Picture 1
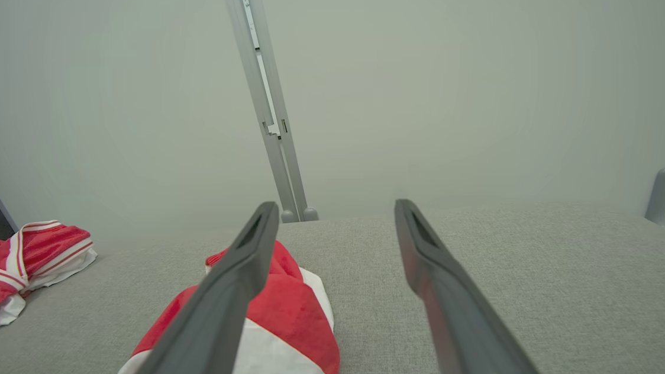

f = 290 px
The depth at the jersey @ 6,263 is 16.4 inches.
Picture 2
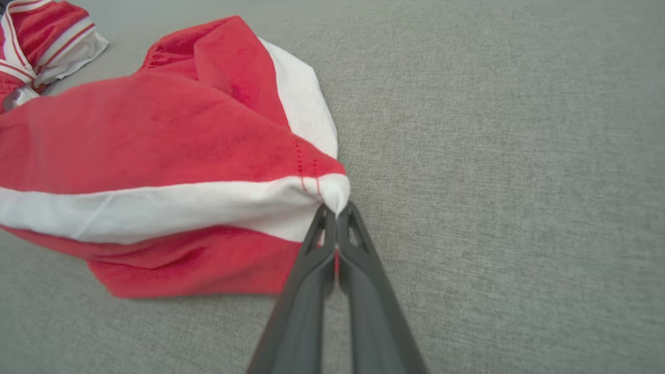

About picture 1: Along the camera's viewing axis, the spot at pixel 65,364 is 11.4 inches out.
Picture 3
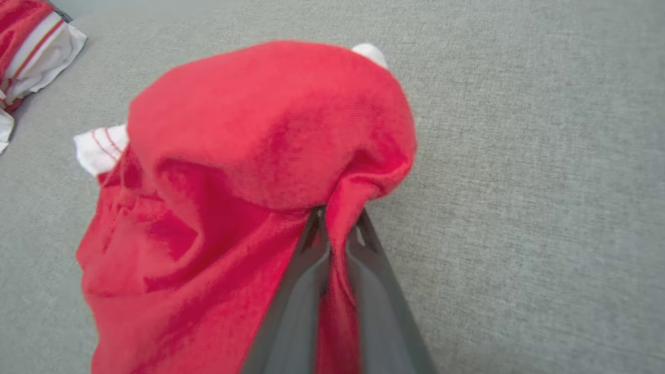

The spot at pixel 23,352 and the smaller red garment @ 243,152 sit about 9.6 inches from each other.
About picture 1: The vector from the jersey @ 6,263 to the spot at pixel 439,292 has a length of 25.1 inches.
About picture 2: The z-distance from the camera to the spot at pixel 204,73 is 7.7 inches.
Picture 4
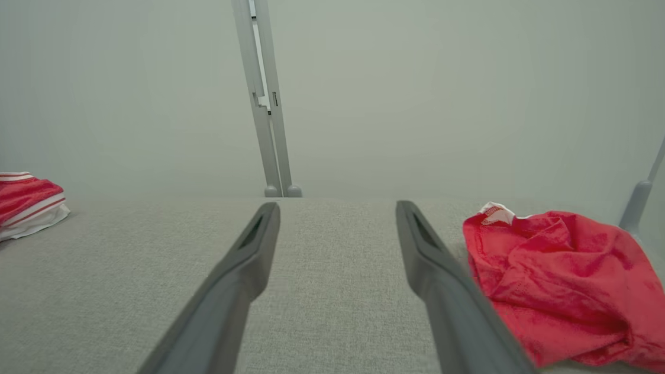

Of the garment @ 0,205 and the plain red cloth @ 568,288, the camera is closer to the plain red cloth.
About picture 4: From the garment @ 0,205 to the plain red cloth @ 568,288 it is 28.4 inches.
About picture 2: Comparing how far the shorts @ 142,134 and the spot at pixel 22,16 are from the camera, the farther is the spot at pixel 22,16.
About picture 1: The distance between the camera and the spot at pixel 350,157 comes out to 30.9 inches.
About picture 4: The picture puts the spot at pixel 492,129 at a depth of 28.3 inches.
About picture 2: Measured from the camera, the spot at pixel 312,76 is 8.2 inches away.
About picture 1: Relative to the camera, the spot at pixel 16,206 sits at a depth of 37.9 inches.
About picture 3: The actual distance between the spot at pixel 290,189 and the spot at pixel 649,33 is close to 8.5 inches.
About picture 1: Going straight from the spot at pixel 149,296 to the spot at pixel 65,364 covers 4.1 inches.
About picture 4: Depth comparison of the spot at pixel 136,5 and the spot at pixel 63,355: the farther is the spot at pixel 136,5.
